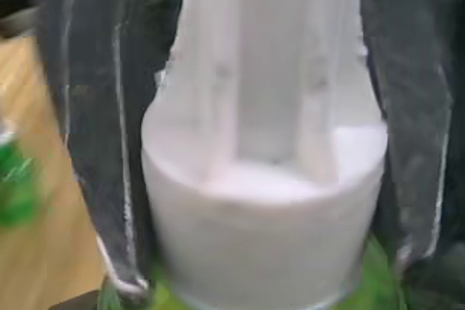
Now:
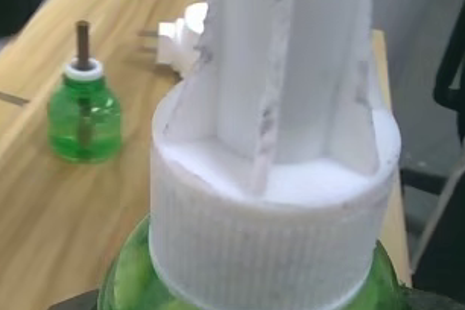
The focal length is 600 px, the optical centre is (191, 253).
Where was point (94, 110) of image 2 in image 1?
[9, 174]
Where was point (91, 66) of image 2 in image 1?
[2, 129]
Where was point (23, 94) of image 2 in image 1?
out of view
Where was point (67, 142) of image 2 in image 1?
out of view
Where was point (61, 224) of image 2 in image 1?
out of view
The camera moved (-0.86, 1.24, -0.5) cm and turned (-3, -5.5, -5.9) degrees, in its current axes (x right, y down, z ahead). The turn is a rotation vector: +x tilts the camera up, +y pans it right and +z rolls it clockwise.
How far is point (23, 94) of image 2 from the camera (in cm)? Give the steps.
Match in image 1: out of view, so can't triangulate
Estimated depth: about 38.8 cm
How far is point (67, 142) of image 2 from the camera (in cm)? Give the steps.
Match in image 1: out of view, so can't triangulate
Estimated depth: about 33.9 cm
